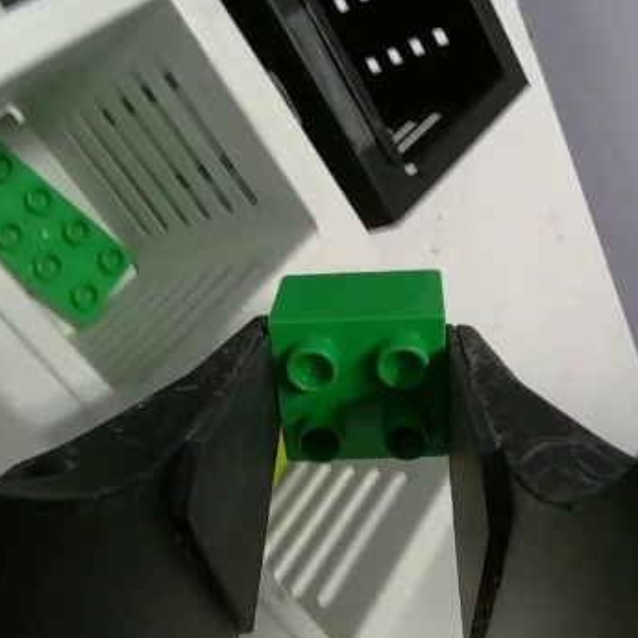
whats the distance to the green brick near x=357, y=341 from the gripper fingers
Roughly 2.0 cm.
